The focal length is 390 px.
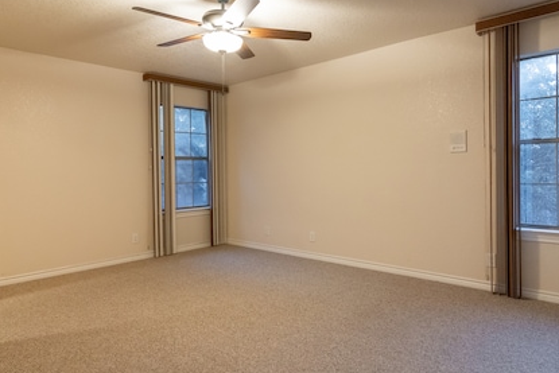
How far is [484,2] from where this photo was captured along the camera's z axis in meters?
3.21

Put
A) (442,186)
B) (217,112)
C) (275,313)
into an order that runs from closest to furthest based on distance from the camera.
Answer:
(275,313) → (442,186) → (217,112)

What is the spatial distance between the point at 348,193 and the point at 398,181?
2.24 ft

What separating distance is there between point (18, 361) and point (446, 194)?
383 centimetres

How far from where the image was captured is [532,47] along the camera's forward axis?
3.45 m

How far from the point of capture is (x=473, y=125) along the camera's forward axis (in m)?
3.82

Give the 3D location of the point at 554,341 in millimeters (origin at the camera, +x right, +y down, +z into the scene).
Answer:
(1860, 1045, 2694)

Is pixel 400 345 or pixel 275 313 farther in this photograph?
pixel 275 313

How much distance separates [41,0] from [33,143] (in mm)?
1921

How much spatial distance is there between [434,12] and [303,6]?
1189mm

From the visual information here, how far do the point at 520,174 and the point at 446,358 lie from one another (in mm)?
2030

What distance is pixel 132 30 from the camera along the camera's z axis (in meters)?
3.73

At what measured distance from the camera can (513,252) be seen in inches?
140

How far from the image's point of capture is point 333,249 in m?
5.01

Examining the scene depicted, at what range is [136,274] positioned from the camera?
4584 mm

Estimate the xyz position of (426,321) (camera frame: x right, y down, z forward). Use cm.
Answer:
(114, 104, 308)

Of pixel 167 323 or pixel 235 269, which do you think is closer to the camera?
pixel 167 323

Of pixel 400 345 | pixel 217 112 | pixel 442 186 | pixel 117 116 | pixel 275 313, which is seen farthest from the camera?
pixel 217 112

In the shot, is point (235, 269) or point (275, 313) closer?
point (275, 313)

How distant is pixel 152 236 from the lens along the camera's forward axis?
5.46 meters

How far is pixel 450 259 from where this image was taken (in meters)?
4.02

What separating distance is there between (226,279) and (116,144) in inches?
93.3

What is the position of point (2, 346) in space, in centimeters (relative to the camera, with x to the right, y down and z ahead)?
(-190, 109, 270)
